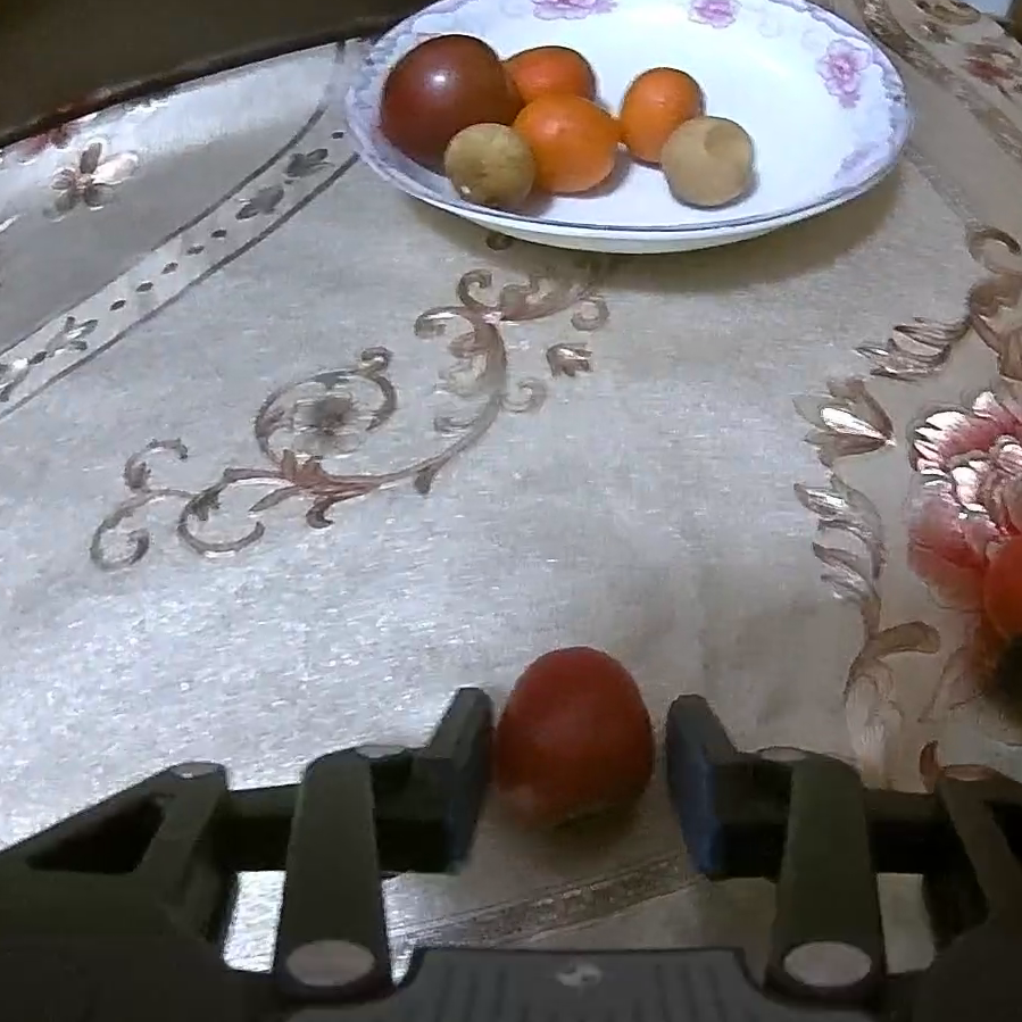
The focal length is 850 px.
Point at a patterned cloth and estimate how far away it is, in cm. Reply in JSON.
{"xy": [161, 441], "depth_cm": 20.7}
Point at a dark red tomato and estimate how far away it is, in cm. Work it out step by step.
Position in the image: (572, 733)
Edge pixels: (545, 654), (589, 813)
Size in pixels = √((589 − 545)² + (813 − 654)²) = 165 px
Actual size ≈ 2.9 cm
Distance = focal length × actual size / size in pixels = 850 × 2.9 / 165 = 14.9 cm
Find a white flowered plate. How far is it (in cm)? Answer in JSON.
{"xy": [819, 98], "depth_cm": 26.3}
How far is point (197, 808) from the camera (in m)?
0.084
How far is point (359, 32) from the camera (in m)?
0.307
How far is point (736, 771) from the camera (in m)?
0.107
